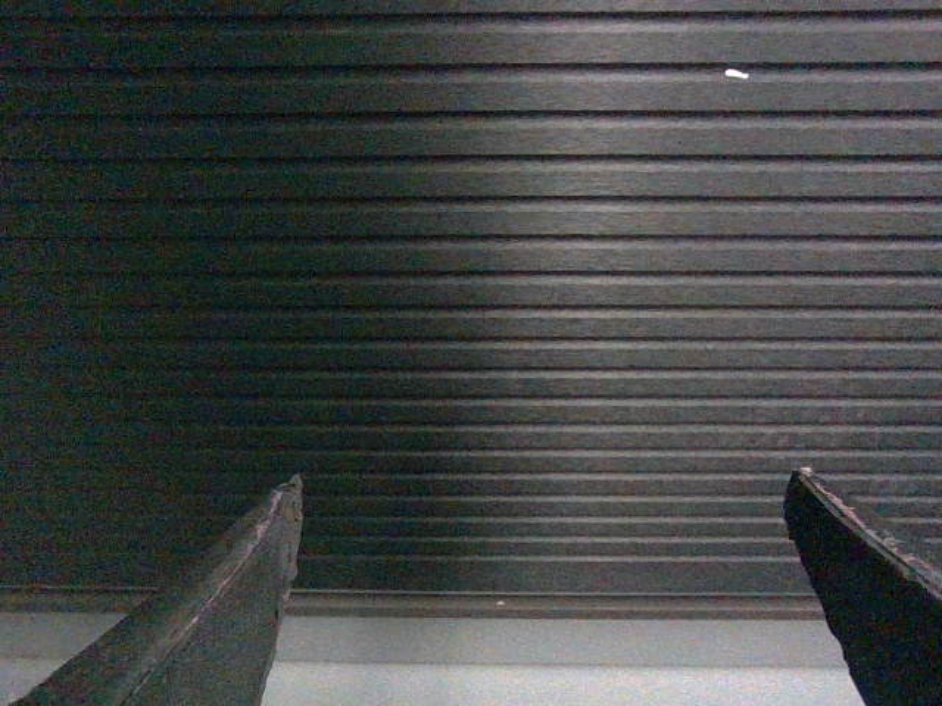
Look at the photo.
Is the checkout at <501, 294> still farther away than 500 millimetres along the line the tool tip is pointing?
Nope

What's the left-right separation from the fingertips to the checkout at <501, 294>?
Left 2 millimetres

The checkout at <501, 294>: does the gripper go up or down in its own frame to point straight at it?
Down

